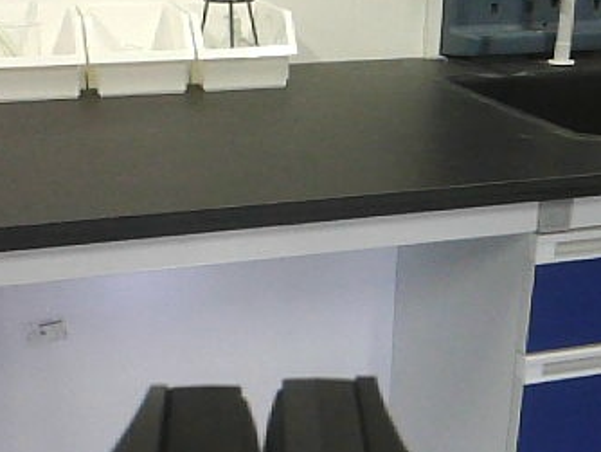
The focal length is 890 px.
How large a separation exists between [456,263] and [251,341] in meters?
0.34

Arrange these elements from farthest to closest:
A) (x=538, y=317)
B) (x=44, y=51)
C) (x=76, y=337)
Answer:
(x=44, y=51), (x=76, y=337), (x=538, y=317)

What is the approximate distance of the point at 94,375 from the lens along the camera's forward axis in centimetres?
124.4

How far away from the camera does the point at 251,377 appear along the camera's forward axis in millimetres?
1325

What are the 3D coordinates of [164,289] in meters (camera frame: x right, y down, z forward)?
(-0.191, 0.089, 1.238)

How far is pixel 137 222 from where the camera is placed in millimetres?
804

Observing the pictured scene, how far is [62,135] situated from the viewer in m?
1.07

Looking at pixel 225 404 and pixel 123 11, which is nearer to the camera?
pixel 225 404

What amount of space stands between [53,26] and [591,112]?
2.970ft

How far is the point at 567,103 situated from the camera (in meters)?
1.51

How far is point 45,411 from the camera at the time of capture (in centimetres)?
123.8

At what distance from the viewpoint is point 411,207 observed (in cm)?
88.6

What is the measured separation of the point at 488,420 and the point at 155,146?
52.3 centimetres

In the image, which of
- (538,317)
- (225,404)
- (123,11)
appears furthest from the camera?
(123,11)

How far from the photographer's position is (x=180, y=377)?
4.229 feet

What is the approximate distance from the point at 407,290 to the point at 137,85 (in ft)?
1.62

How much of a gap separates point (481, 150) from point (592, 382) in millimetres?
302

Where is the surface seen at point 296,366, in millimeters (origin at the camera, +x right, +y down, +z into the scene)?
(-7, 213, 1343)

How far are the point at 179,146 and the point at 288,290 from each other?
35.3cm

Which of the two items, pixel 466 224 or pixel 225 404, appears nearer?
pixel 225 404

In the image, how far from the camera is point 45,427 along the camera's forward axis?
1.25 meters

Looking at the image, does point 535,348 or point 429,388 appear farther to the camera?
point 429,388

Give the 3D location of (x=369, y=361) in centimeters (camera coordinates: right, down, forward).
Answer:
(10.6, 20.9, 138.0)
